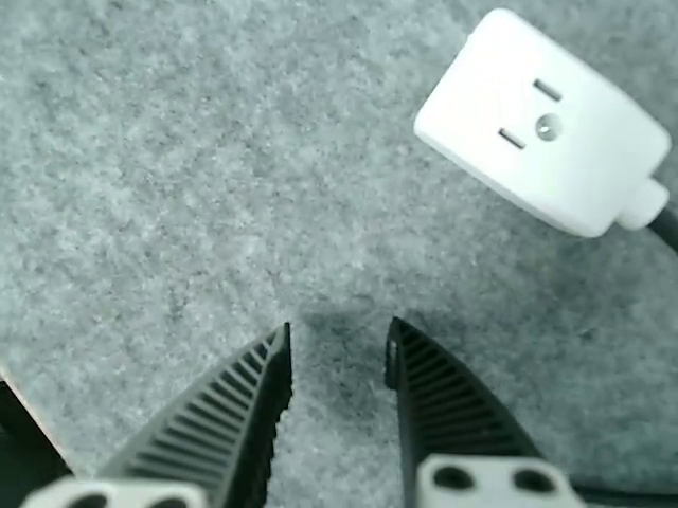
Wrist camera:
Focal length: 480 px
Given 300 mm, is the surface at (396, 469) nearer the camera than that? Yes
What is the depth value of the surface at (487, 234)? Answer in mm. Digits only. 121
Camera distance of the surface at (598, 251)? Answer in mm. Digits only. 120
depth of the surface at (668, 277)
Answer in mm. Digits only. 121
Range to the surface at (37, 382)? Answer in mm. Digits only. 133
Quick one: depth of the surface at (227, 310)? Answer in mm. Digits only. 127
